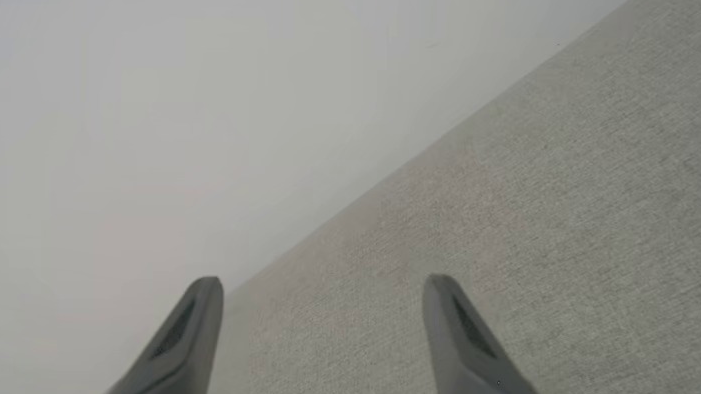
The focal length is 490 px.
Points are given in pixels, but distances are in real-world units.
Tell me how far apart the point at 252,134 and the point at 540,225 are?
1.353ft

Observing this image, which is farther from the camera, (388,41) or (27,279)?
(27,279)

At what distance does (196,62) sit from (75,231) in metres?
0.316

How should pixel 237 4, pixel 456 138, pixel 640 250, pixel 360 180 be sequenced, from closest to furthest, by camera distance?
pixel 640 250, pixel 456 138, pixel 237 4, pixel 360 180

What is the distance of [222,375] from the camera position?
396 millimetres

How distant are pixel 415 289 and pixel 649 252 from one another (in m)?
0.126

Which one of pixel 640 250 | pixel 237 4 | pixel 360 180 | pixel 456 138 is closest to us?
pixel 640 250

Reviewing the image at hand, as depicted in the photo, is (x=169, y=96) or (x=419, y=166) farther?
(x=169, y=96)

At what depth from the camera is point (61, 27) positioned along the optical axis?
53.0 cm

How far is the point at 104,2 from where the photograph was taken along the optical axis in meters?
0.520

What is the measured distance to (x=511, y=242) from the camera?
0.277 m

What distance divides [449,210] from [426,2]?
292 mm

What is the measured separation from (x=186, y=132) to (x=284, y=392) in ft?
1.255

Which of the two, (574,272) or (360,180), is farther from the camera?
(360,180)

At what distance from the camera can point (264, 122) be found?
599 mm

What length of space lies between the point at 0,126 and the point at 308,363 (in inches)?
20.76

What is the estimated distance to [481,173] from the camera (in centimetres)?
34.2

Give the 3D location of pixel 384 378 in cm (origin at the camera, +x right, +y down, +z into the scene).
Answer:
(1.8, 9.9, 27.2)

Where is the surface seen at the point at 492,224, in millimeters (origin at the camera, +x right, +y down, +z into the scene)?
(82, 16, 298)

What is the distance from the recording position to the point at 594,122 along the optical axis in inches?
11.83

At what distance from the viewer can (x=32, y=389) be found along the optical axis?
85.0cm

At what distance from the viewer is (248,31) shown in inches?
21.38

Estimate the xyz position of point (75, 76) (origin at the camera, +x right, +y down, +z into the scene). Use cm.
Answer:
(-32.3, -14.2, 56.0)
